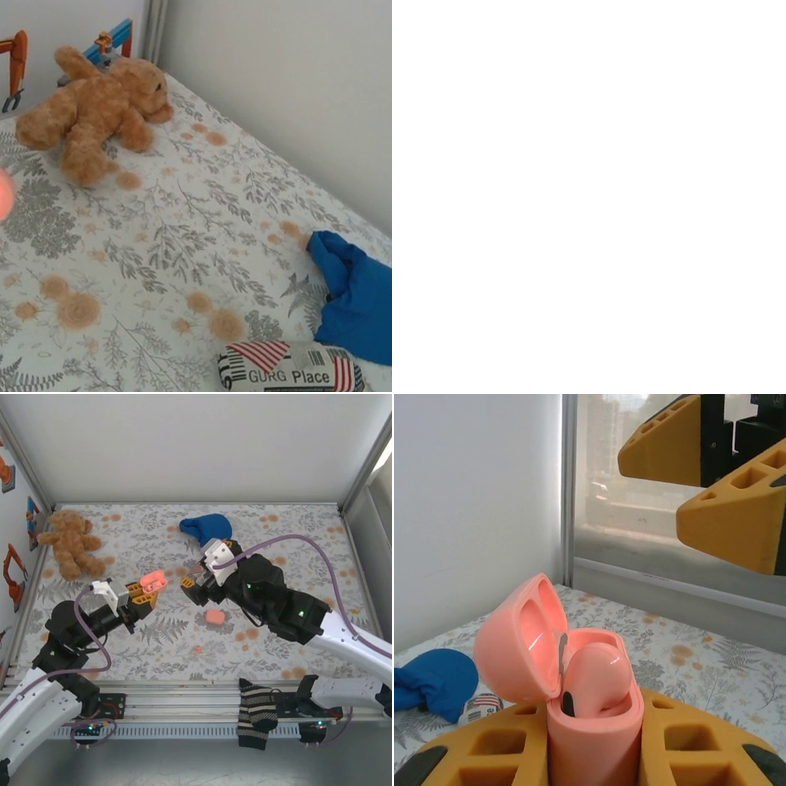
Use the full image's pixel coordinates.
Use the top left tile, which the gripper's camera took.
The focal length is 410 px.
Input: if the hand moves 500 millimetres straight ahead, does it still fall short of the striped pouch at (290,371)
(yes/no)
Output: No.
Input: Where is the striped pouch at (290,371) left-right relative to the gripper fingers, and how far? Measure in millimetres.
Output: Right 96 millimetres.
